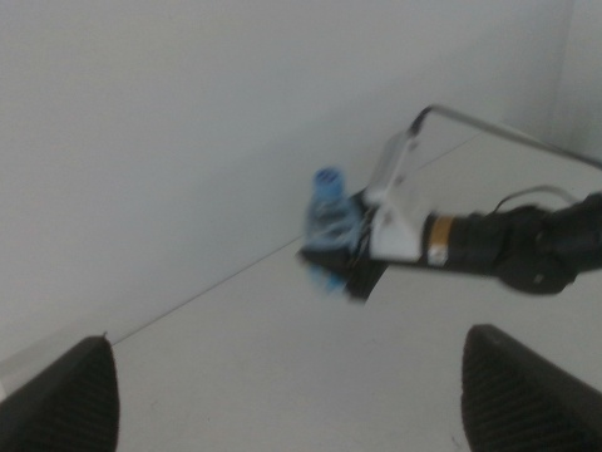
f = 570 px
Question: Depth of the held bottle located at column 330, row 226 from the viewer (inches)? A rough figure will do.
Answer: 23 in from the camera.

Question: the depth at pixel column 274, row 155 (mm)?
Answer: That's 728 mm.

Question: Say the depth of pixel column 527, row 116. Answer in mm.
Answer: About 1011 mm from the camera.

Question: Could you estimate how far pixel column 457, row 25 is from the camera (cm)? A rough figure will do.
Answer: Roughly 79 cm.

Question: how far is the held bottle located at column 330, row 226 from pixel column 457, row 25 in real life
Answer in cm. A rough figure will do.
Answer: The distance is about 39 cm.

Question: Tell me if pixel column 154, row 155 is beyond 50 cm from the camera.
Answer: Yes.

